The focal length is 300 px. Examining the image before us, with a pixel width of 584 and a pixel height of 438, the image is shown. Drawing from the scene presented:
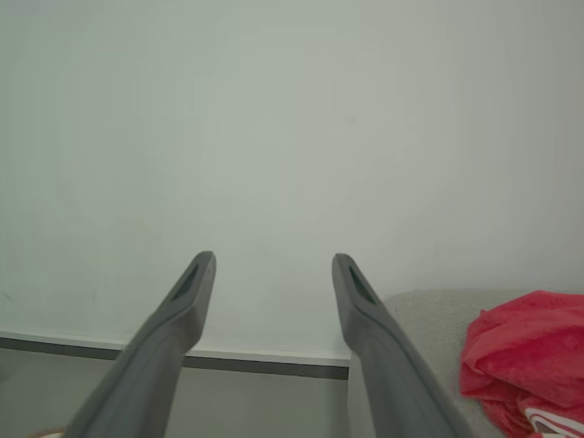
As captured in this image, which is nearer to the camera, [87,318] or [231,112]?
[231,112]

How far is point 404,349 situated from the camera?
0.069 m

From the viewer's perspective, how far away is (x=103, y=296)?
662mm

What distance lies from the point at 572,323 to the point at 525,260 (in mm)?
409

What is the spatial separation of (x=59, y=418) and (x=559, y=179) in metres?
1.068

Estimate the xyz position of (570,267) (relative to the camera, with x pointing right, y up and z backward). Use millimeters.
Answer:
(535, -94, -572)

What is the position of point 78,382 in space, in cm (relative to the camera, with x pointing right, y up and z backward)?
(-50.6, -38.8, -65.3)

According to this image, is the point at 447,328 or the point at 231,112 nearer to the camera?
the point at 447,328

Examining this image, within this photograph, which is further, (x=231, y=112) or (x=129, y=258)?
(x=129, y=258)

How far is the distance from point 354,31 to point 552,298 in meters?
0.432

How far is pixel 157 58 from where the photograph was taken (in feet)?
1.586

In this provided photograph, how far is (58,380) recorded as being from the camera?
651mm

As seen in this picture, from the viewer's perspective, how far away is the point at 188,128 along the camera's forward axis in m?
0.521

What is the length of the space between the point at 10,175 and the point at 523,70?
96.8 centimetres

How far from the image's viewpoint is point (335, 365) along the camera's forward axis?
677 mm

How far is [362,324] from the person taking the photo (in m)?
0.079

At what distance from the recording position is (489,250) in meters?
0.572
